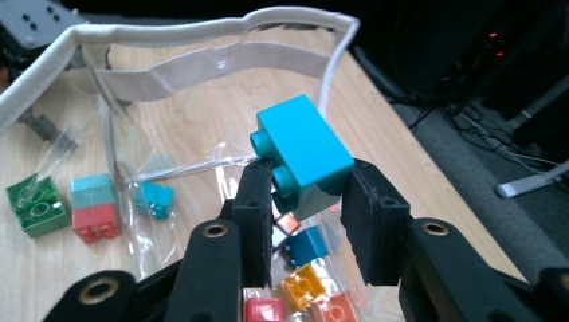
The turquoise brick at pixel (295, 138) less wide than 9.4 mm? (Y/N)
Answer:
N
Measure the turquoise brick at pixel (295, 138) for me, longest side. I need it in mm. A rough figure will do. Number only.
Answer:
39
Give me the range from the camera to the turquoise brick at pixel (295, 138). I need it in mm. A rough figure will do. Number only.
Answer:
93
